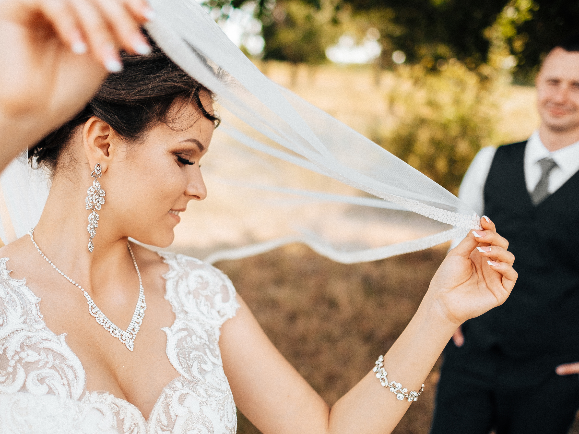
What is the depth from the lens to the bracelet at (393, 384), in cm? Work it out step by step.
Opposite edges: (375, 362), (420, 394)
Real span parallel to the image plane ≈ 6.7 cm
Span in the image = √((420 − 375)² + (394 − 362)²) = 55 px
Focal length ≈ 640 px
Distance from the camera = focal length × real span ÷ span in the image = 640 × 6.7 ÷ 55 = 78.0 cm
